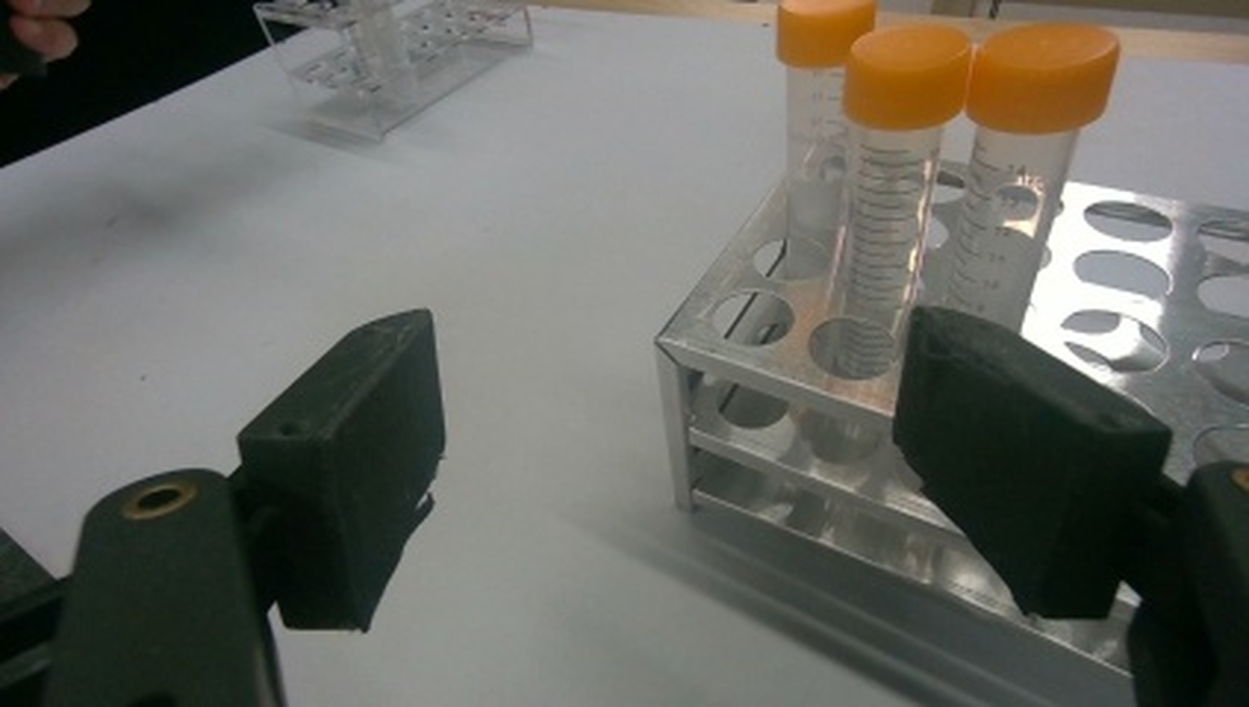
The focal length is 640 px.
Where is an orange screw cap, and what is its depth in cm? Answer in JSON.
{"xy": [908, 66], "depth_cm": 10.8}
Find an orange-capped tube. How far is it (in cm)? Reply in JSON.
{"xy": [1044, 69], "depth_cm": 10.1}
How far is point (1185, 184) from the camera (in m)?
0.279
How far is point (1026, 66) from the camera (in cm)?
10.2
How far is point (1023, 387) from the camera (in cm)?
7.6
